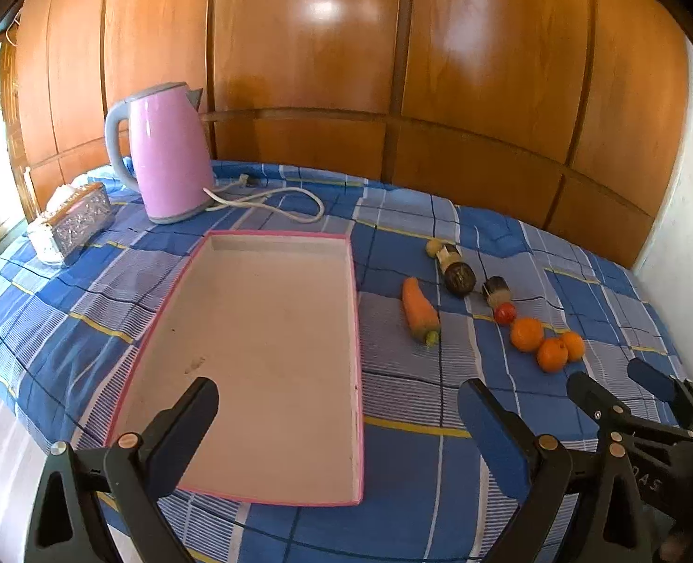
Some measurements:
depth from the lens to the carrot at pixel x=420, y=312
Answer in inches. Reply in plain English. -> Along the camera's viewing axis, the carrot at pixel x=420, y=312 is 11 inches out.
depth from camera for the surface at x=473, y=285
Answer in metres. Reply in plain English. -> From where the picture was taken, the surface at x=473, y=285 is about 0.34 metres away.
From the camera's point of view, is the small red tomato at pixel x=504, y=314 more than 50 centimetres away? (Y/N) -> N.
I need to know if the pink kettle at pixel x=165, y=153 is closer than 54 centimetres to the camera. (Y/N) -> Y.
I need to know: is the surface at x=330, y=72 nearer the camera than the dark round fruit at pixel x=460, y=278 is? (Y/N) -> N.
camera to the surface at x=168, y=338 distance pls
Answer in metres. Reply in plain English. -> Measured from the camera, the surface at x=168, y=338 is 0.24 metres away.
